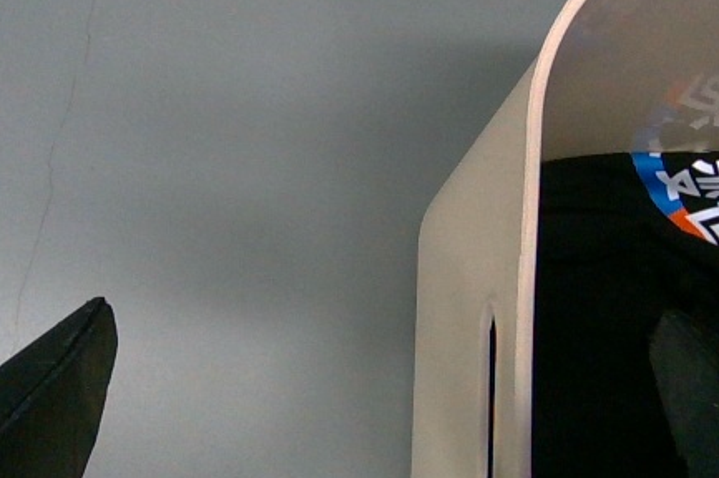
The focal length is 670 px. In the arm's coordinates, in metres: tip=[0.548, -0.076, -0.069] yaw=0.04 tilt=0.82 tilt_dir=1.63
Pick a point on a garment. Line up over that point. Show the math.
Garment: pixel (648, 294)
Where the gripper would land: (337, 383)
Offset right in the image ≈ 0.147 m
Offset up in the image ≈ 0.041 m
Image right, in the arm's axes = (cos(yaw), sin(yaw)) = (cos(0.04), sin(0.04)) = (0.999, 0.040)
Image up, in the arm's axes = (-sin(yaw), cos(yaw)) = (-0.040, 0.999)
Move = offset right × image right + offset up × image up = 0.147 × (0.999, 0.040) + 0.041 × (-0.040, 0.999) = (0.145, 0.047) m
New position = tip + move = (0.548, -0.076) + (0.145, 0.047) = (0.693, -0.029) m
Length of the move = √(0.145² + 0.047²) = 0.152 m
Lined up before moving (within 0.02 m)? 0.152 ≥ 0.02, so no
